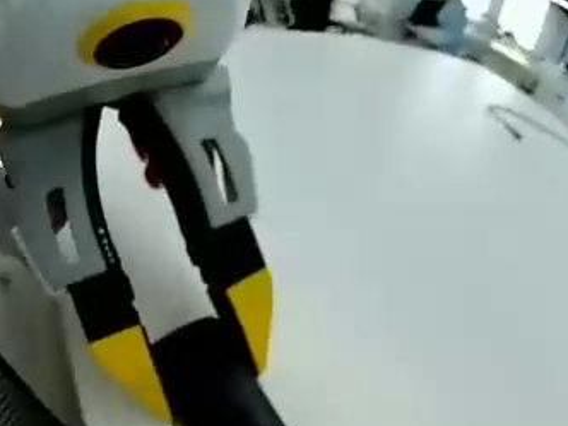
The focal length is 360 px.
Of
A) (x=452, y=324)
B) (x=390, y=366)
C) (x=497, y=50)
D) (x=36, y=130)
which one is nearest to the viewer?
(x=36, y=130)

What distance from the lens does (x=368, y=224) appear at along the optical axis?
0.252 m

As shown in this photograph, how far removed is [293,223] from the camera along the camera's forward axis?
24.0cm

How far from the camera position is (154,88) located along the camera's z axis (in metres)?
0.122

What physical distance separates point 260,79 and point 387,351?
0.374 m

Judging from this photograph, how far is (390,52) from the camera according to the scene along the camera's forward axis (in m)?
0.758

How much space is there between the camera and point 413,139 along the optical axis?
38.3cm

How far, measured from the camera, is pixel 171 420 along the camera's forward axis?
5.15 inches

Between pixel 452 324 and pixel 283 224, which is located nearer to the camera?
pixel 452 324

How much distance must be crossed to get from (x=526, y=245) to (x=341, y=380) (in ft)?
0.777

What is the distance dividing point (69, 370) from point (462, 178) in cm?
36.8

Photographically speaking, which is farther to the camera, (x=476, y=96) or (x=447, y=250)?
(x=476, y=96)

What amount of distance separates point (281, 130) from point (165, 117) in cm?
21.7

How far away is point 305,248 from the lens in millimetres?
224

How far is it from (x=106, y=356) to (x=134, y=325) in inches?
0.63

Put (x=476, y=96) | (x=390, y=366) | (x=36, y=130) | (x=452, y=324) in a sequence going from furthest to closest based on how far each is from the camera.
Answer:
(x=476, y=96), (x=452, y=324), (x=390, y=366), (x=36, y=130)

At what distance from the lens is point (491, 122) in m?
0.532

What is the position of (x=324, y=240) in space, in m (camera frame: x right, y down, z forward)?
(0.026, 0.017, 0.232)

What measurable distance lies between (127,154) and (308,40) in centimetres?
54.2

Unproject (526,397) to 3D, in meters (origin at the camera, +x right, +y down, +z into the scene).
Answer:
(0.151, 0.100, 0.163)

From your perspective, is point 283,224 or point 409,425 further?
point 283,224

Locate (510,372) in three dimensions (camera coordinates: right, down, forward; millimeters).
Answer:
(143, 88, 176)

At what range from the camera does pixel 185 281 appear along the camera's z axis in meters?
0.191
